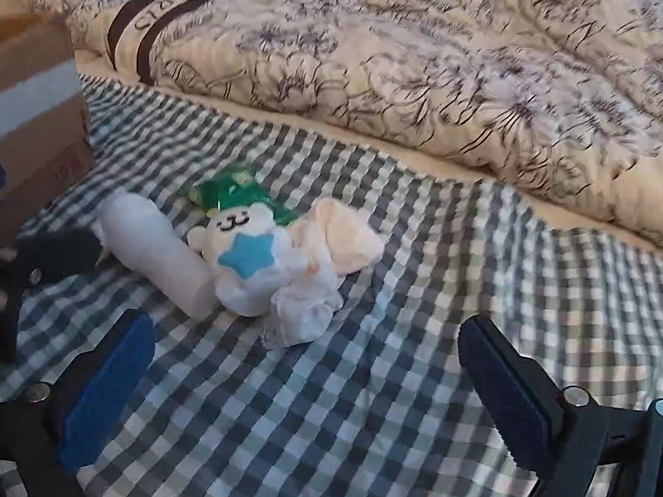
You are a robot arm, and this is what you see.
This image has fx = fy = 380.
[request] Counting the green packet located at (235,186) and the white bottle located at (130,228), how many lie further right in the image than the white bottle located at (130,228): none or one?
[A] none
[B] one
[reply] [B] one
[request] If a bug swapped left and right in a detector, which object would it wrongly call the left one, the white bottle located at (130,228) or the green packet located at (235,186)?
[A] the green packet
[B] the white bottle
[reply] [A] the green packet
